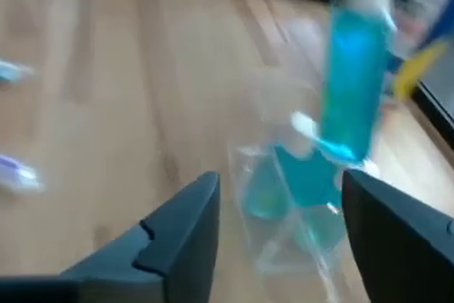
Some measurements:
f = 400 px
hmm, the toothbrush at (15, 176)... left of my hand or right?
left

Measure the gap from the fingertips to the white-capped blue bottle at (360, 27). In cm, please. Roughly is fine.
about 9 cm

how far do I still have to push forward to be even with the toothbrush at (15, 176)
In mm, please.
about 144 mm

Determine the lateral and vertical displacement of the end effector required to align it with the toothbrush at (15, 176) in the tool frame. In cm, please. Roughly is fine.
17 cm to the left, 7 cm down

